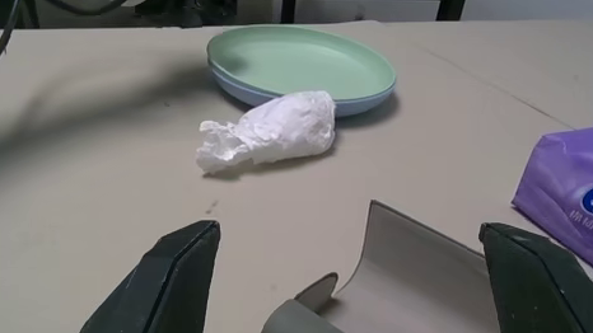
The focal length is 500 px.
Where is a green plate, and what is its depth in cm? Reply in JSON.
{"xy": [276, 59], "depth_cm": 54.5}
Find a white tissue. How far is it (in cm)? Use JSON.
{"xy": [294, 125], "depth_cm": 37.5}
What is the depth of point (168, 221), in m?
0.307
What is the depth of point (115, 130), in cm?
39.6
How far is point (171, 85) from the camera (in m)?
0.484
